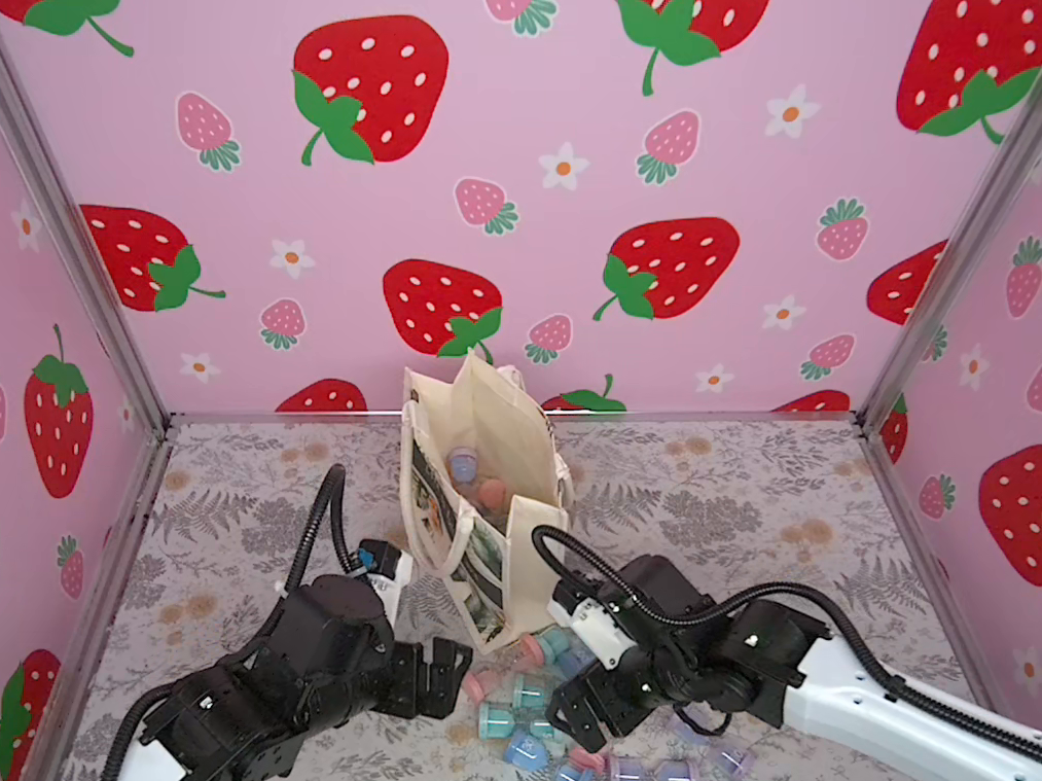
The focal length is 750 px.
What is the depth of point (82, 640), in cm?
103.3
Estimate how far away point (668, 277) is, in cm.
107.8
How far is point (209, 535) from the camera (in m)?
1.091
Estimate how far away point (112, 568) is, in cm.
110.9
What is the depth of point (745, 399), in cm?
125.9
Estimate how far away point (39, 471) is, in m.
0.954
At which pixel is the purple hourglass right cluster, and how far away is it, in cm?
(749, 770), 85.8 cm
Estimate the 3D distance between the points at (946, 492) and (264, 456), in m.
1.024
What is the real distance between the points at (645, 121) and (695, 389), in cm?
46.2
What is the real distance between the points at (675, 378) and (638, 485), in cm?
20.1
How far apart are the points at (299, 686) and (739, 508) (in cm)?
79.8
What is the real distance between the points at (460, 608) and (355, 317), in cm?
46.7
